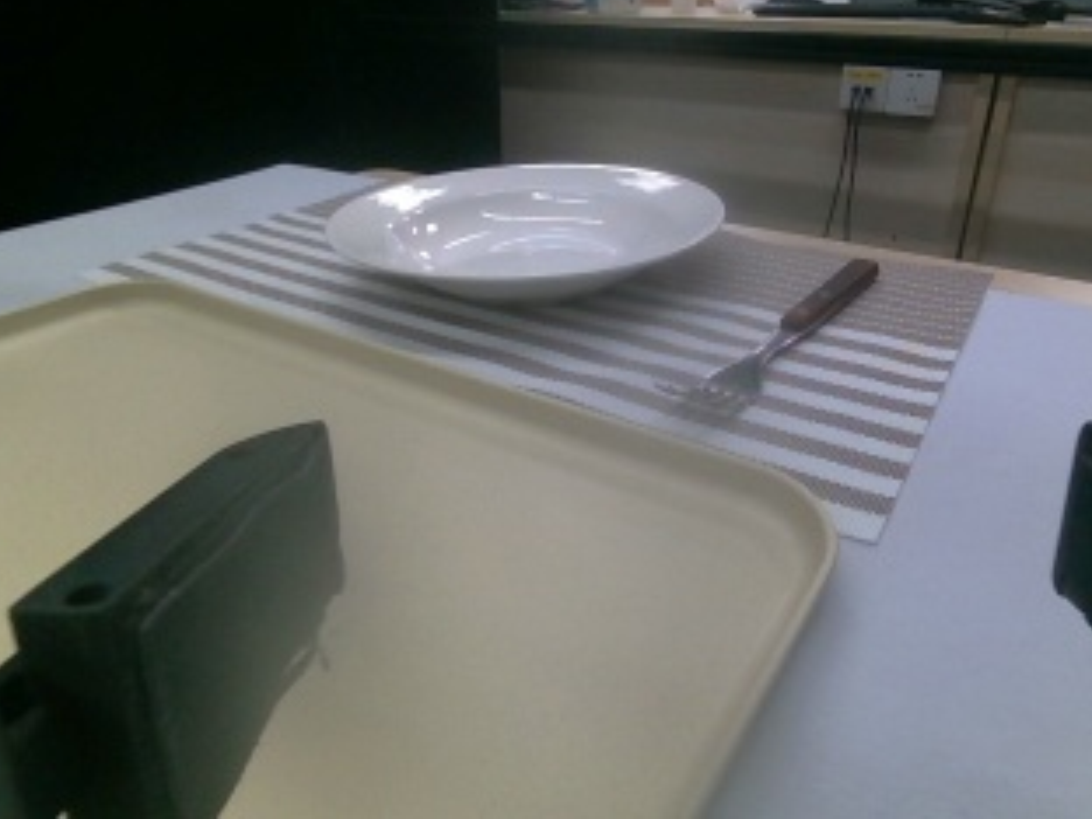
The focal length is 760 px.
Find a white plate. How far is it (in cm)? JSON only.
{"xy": [512, 232], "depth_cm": 46.8}
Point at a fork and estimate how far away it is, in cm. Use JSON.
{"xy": [726, 390], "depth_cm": 30.4}
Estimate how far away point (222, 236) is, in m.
0.491
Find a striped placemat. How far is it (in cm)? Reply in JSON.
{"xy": [834, 425], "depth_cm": 28.1}
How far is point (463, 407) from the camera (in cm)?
28.8
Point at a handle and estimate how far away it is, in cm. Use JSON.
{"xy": [855, 278], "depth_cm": 39.0}
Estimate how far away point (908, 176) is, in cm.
143.0
